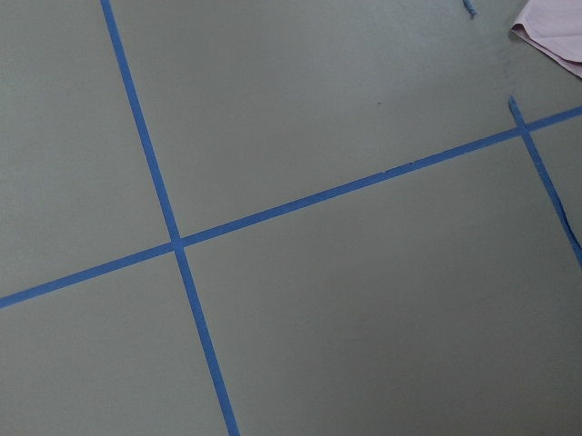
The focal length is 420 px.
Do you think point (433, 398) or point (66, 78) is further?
point (66, 78)

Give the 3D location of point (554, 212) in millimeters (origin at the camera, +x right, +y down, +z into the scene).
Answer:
(287, -9, 462)

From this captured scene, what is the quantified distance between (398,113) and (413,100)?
0.076 feet

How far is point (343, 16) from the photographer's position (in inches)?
19.41

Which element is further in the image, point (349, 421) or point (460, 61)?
point (460, 61)

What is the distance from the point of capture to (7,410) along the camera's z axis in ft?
1.35

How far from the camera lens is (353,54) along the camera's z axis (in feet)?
1.59

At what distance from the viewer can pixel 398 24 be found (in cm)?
49.4

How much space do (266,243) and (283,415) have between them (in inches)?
6.77

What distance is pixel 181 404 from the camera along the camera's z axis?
0.42m

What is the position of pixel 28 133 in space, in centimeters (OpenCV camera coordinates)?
(-28.6, -9.4, 45.9)

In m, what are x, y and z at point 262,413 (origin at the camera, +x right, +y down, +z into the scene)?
(-0.029, 0.192, 0.419)

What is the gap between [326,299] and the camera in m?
0.44

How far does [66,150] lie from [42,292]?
153 millimetres

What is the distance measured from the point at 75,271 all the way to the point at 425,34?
46.7 cm

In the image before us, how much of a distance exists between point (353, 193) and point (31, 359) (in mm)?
369

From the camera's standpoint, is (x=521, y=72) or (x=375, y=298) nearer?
(x=375, y=298)

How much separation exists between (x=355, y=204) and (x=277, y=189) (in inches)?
3.35

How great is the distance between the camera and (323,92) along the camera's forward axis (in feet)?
1.56

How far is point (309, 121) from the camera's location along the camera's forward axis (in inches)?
18.53

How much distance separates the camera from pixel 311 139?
46.7 centimetres
